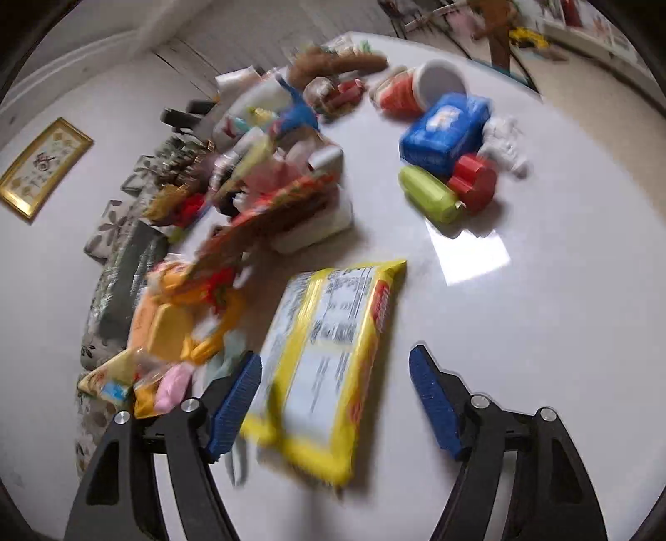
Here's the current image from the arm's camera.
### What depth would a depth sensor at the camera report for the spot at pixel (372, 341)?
4.6 in

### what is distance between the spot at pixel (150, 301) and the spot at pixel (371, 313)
13.2 in

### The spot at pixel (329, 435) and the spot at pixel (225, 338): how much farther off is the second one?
3.7 in

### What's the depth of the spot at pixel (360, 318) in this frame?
4.9 in

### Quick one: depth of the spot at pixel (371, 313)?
4.8 in

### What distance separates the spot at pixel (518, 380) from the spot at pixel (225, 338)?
8.0 in

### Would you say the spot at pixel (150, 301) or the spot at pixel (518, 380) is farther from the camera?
the spot at pixel (150, 301)

